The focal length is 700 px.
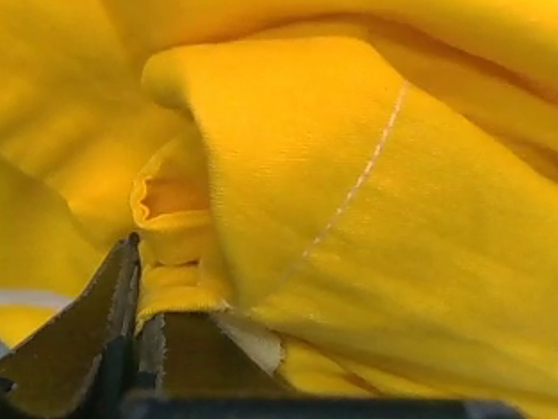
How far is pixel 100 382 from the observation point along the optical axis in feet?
0.25

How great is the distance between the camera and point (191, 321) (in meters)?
0.10

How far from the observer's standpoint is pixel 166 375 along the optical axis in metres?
0.08

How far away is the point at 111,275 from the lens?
119 millimetres

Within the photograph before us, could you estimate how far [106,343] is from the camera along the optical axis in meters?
0.09
